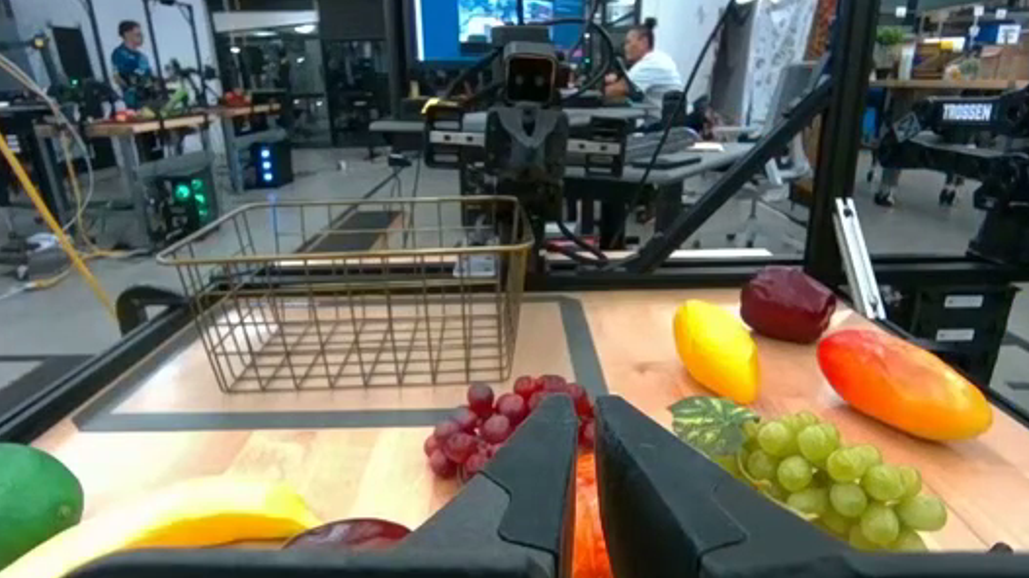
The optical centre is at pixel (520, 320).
**Question:** Where is the yellow mango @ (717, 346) located with respect to the camera? Answer as x, y, z in millimeters, with axes x right, y up, z backward.
**Answer:** (152, -20, -488)

